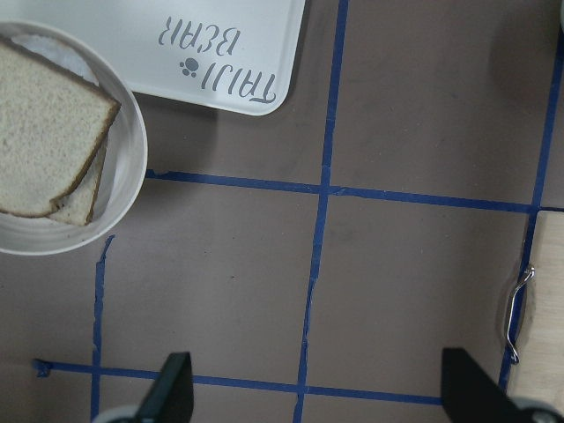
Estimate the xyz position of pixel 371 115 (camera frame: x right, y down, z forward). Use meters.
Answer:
(0.095, -0.105, 0.446)

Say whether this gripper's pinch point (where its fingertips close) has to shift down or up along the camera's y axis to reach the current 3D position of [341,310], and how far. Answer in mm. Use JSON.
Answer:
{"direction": "down", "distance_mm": 57}

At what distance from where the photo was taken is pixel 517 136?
448mm

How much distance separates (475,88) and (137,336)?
0.469 metres

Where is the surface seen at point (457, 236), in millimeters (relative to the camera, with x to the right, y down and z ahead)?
(196, 28, 462)

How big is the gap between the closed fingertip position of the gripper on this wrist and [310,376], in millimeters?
354

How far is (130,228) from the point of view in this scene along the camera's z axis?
460 millimetres

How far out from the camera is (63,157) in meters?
0.321

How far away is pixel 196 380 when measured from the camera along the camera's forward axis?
486 mm

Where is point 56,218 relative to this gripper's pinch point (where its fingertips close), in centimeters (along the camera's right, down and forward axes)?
(-20.4, -5.2, 18.7)

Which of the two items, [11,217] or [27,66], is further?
[11,217]

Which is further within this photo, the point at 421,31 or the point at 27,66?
the point at 421,31

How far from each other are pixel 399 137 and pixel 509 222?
15.8 centimetres

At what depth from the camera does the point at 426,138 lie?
0.449m

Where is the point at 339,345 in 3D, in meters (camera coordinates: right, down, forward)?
(0.065, 0.156, 0.480)

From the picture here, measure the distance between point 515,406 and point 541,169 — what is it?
418 millimetres

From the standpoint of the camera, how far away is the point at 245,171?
0.454m

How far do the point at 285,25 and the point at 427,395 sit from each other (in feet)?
1.480

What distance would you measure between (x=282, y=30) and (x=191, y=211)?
21.9 cm

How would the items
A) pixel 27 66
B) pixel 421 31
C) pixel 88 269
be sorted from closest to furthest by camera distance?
pixel 27 66 < pixel 421 31 < pixel 88 269

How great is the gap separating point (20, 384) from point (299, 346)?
337 millimetres

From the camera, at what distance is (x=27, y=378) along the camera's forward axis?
48.6cm

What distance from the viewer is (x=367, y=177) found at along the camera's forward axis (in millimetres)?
454

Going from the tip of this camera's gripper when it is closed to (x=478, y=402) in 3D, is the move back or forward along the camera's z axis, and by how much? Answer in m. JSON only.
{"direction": "back", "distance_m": 0.043}

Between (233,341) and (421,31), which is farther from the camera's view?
(233,341)

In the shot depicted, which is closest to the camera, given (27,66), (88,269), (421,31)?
(27,66)

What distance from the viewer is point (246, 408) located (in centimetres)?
49.1
